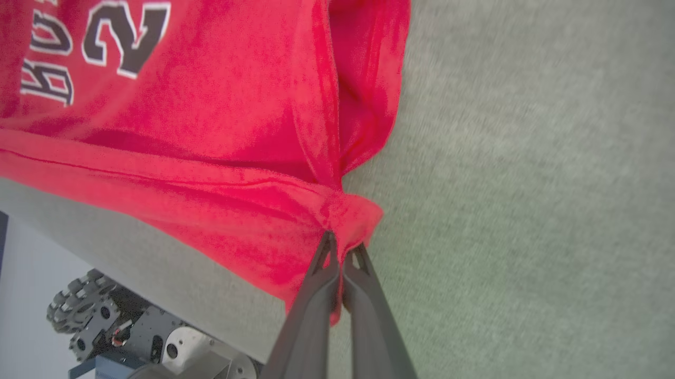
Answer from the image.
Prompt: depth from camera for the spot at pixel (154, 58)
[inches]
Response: 6.0 in, roughly.

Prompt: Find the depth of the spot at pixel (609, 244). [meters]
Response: 0.109 m from the camera.

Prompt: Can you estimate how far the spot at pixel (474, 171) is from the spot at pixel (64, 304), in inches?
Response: It comes to 24.9 in.

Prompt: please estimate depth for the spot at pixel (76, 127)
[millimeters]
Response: 176 mm or so.

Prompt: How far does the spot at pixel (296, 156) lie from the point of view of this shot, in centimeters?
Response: About 13.8 cm.

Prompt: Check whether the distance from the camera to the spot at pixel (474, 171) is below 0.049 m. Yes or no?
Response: no

